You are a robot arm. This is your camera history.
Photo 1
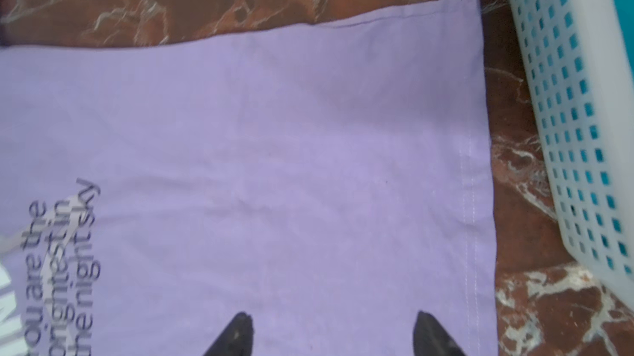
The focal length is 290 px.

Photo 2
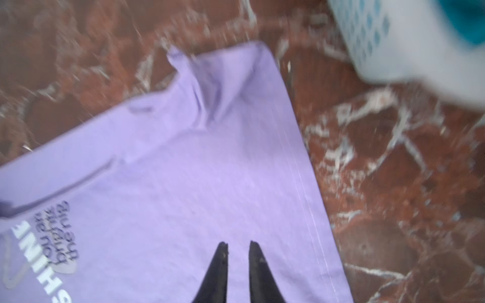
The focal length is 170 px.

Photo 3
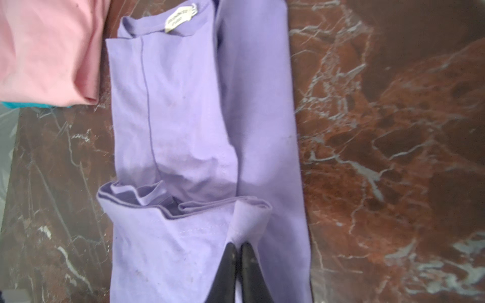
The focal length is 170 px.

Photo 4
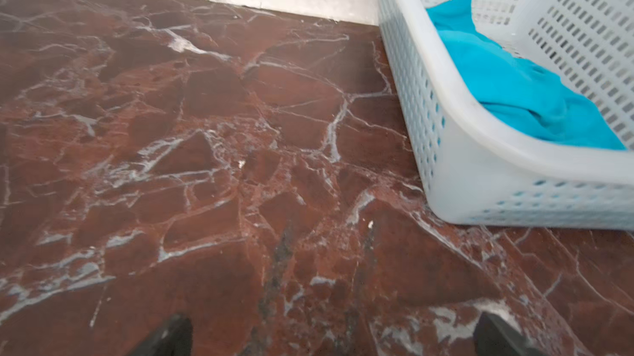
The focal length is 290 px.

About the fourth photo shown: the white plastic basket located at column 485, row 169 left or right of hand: Right
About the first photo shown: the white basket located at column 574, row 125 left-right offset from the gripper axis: 13.1 centimeters to the right
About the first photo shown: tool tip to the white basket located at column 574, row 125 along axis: 8.1 centimeters
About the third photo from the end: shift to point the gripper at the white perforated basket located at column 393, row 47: 8.1 centimeters to the right, 9.3 centimeters up
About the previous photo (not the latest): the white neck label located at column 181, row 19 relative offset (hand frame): 5.5 centimeters to the left, 12.3 centimeters up, 15.6 centimeters forward
